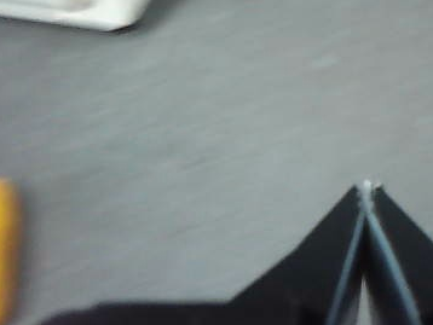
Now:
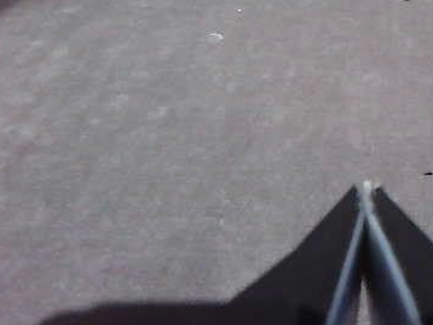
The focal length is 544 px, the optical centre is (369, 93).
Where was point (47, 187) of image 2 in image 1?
[233, 184]
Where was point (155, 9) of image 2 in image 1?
[284, 22]
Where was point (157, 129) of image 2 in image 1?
[293, 148]
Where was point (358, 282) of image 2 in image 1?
on the gripper
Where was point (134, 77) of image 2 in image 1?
[275, 96]
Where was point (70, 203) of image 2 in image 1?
[248, 199]
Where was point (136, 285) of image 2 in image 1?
hidden
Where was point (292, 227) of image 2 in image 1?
hidden
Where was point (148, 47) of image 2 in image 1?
[282, 66]
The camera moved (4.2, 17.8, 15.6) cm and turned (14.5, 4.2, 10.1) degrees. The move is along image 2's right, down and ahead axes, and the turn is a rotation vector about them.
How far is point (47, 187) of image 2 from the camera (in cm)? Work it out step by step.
In image 1: (233, 184)
Lens distortion: small
With the camera's turn undone = (233, 184) rotated by (-14.5, -4.2, -10.1) degrees = (209, 368)
Parallax in y = 368 - 187 = 181 px
Pixels from centre = 368 - 93 = 275 px
Depth = (focal length * move down - pixels from centre * move ahead) / parallax = (544 * 17.8 - 275 * 15.6) / 181 = (9683.2 - 4290) / 181 = 5393.2 / 181 = 29.8 cm
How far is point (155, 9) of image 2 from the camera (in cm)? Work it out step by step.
In image 1: (284, 22)
Lens distortion: small
With the camera's turn undone = (284, 22) rotated by (-14.5, -4.2, -10.1) degrees = (243, 180)
Parallax in y = 180 - 9 = 171 px
Pixels from centre = 180 - 93 = 87 px
Depth = (focal length * move down - pixels from centre * move ahead) / parallax = (544 * 17.8 - 87 * 15.6) / 171 = (9683.2 - 1357.2) / 171 = 8326 / 171 = 48.7 cm
